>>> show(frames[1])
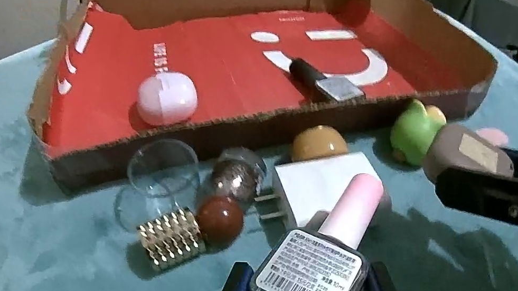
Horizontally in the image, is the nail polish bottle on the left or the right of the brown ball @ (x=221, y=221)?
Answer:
Right
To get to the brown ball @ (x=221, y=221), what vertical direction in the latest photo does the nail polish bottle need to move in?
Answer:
Up
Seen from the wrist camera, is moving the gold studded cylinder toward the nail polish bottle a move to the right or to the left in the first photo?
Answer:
Right
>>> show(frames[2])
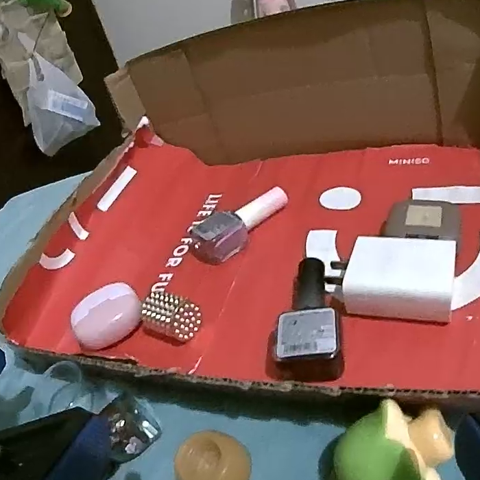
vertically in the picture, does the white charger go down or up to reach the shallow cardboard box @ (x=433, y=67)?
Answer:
Up
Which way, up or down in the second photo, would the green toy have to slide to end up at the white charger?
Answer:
Up
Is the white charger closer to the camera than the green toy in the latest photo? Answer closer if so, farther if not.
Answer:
Farther
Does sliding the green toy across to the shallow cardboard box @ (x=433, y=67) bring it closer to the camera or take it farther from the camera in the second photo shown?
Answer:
Farther
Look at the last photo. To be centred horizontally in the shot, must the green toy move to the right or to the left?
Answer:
Left
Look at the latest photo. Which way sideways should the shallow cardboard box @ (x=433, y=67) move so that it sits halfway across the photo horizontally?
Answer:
Left
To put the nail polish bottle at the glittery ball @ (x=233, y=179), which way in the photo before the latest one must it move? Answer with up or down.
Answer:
Up
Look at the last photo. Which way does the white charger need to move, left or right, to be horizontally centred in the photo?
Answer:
Left
